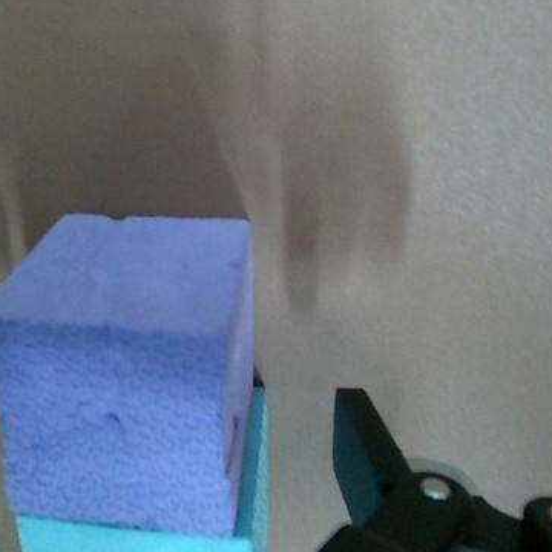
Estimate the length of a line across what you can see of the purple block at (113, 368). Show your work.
True size ≈ 7.7 cm
Endpoints: (108, 524), (118, 219)
Size in pixels = √((118 − 108)² + (524 − 219)²) = 305 px
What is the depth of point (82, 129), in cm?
17.4
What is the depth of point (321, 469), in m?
0.199
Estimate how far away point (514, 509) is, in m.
0.189
